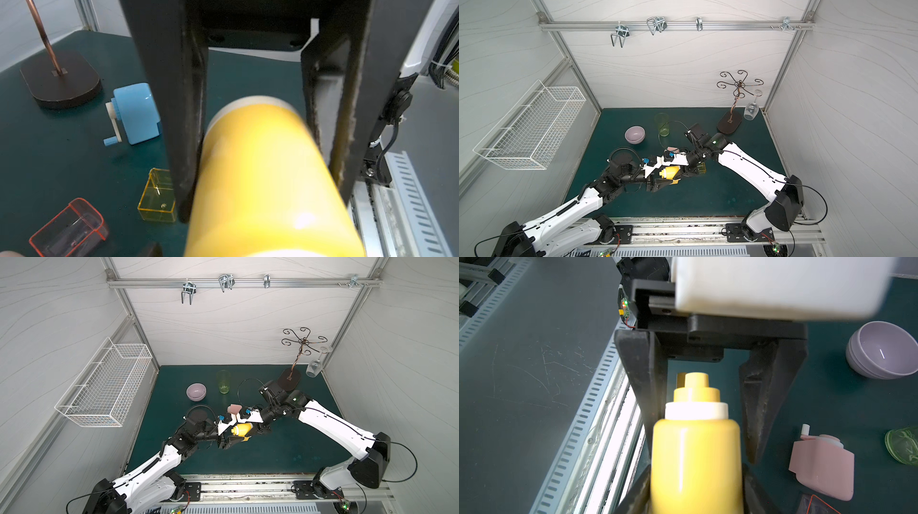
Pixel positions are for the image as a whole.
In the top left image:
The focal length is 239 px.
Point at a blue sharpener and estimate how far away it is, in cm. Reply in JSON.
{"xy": [136, 113], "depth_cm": 36.1}
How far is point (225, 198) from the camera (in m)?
0.063
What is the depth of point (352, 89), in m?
0.071
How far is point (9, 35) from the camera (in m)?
0.551
